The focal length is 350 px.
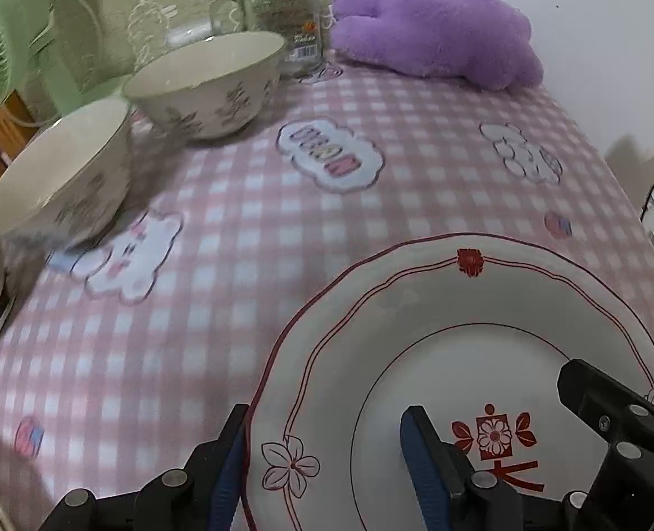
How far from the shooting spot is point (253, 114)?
0.749ft

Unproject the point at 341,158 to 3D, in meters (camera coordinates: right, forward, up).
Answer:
(0.010, 0.228, 0.074)

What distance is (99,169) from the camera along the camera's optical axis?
153 mm

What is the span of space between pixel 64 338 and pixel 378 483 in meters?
0.191

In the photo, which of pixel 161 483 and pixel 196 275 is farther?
pixel 196 275

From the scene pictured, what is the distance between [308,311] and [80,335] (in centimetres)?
14.8

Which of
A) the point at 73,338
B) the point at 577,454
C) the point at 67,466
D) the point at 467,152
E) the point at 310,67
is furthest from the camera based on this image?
the point at 310,67

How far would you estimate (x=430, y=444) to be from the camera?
0.085 meters

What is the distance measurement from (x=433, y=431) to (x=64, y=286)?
23.3 cm

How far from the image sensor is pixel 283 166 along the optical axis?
0.226 m

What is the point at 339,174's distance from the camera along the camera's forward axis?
219 mm

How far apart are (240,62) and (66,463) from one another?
0.304m

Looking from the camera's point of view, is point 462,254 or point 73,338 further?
point 73,338

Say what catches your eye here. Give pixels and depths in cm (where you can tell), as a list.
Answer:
- pink checked tablecloth [233, 244]: 19.1 cm
- glass jar [283, 8]
- purple plush cushion [435, 31]

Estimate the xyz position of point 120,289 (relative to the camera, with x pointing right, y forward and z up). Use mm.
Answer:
(-122, 179, -10)

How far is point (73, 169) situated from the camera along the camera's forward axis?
0.203 metres

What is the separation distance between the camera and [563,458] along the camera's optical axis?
99 millimetres

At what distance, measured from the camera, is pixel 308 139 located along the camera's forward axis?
0.805ft
